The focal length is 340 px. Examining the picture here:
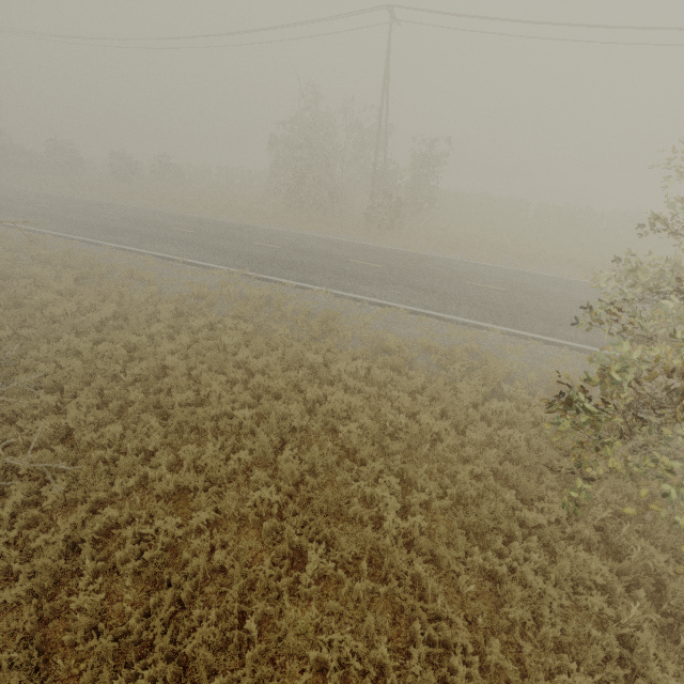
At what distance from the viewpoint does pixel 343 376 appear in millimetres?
9812

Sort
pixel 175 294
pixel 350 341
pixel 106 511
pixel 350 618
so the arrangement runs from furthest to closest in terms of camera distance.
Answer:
pixel 175 294, pixel 350 341, pixel 106 511, pixel 350 618

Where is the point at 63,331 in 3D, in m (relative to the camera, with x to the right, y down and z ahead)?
(-8.95, -0.33, 11.00)

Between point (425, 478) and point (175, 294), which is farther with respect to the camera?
point (175, 294)

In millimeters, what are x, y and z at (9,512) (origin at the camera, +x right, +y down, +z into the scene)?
(-5898, 3020, 6059)

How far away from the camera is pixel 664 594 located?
5.77 m

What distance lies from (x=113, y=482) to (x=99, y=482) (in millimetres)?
418

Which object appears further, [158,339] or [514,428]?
[158,339]

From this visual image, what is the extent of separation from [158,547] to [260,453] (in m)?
2.46

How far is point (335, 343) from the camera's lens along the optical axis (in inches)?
454

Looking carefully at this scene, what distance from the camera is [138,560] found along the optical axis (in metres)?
5.66

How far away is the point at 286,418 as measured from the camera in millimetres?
8742

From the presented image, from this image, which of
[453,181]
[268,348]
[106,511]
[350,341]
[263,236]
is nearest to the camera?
[106,511]

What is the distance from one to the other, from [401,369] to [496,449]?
339 centimetres

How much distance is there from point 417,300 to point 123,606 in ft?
41.2

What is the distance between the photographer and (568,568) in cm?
567

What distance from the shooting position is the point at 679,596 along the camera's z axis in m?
5.61

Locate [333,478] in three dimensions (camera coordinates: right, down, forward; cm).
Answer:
(-18, 299, 749)

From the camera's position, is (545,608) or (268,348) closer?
(545,608)

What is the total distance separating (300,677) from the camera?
480 centimetres

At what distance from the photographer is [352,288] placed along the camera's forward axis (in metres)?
15.1

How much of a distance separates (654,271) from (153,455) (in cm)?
1217
